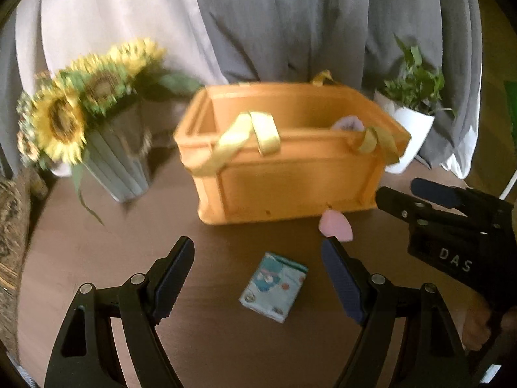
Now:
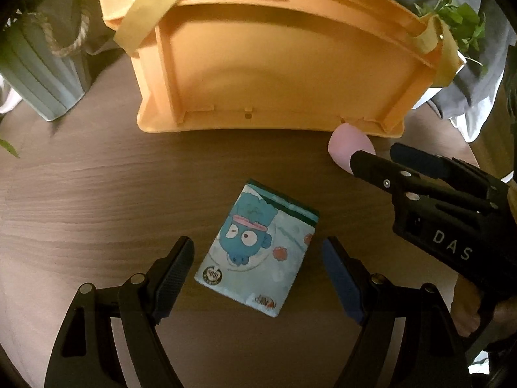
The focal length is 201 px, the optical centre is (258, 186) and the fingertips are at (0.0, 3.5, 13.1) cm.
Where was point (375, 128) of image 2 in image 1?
[355, 204]
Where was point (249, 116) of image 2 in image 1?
[268, 212]
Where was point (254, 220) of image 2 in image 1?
[271, 270]
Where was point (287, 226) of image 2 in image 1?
[289, 273]
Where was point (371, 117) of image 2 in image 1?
[352, 197]
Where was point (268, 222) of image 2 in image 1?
[278, 271]
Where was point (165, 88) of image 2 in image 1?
[220, 201]
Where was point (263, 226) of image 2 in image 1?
[276, 273]
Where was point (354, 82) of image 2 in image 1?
[331, 182]
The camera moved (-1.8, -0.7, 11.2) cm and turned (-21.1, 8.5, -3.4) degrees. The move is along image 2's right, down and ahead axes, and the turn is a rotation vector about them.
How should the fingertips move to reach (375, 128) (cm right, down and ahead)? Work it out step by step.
In image 1: (355, 204)
Lens distortion: too large to triangulate
Depth by eye ≈ 18.3 cm
Right of the camera ≈ 12.6 cm
Down from the camera ≈ -6.2 cm
Offset = (right, down, depth) − fingertips = (12.6, -6.2, 18.3) − (0.0, 3.5, 13.1) = (12.6, -9.7, 5.2) cm
Between the fingers? no
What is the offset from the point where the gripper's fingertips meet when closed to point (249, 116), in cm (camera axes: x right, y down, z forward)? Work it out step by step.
In image 1: (268, 212)
Lens distortion: too large to triangulate
Depth by eye ≈ 16.0 cm
Right of the camera ≈ -0.7 cm
Down from the camera ≈ -5.8 cm
Offset = (right, down, depth) − fingertips = (-0.7, -5.8, 16.0) − (0.0, 3.5, 13.1) = (-0.7, -9.3, 2.9) cm
Between the fingers? no
